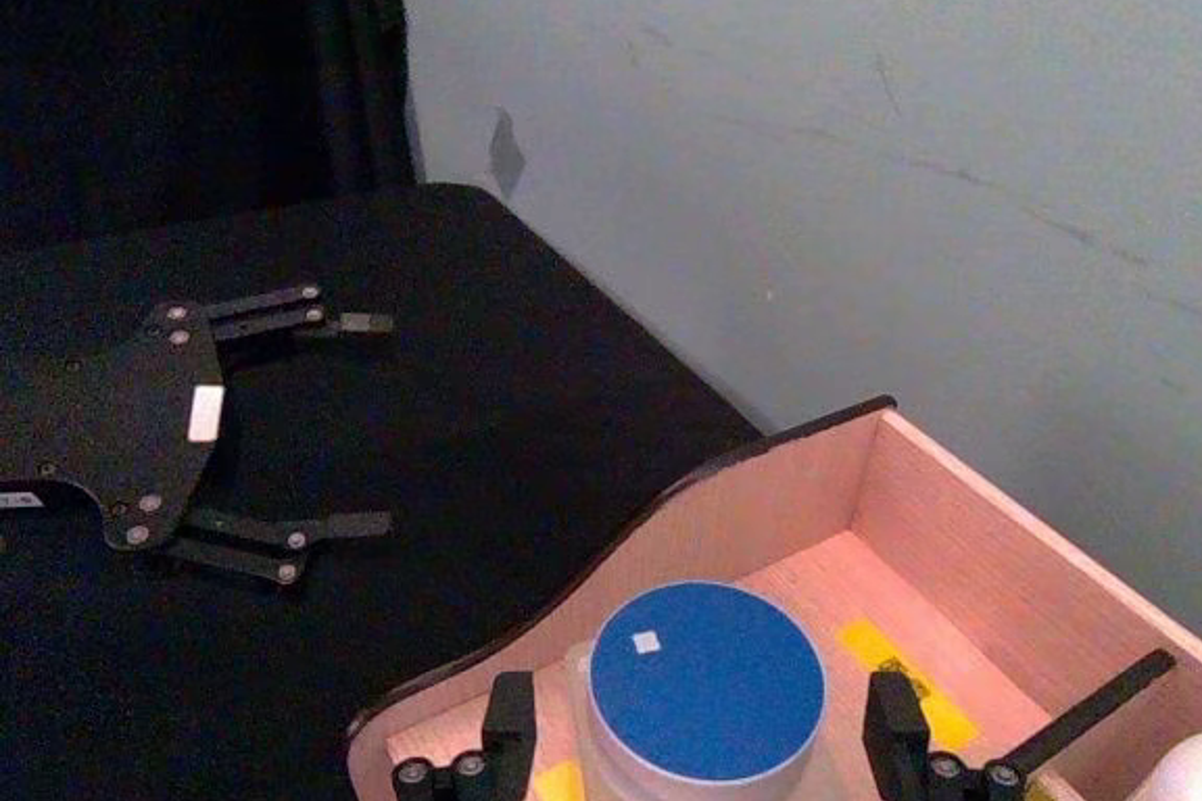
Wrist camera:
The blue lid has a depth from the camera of 18 centimeters.
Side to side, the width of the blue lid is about 5 centimeters.
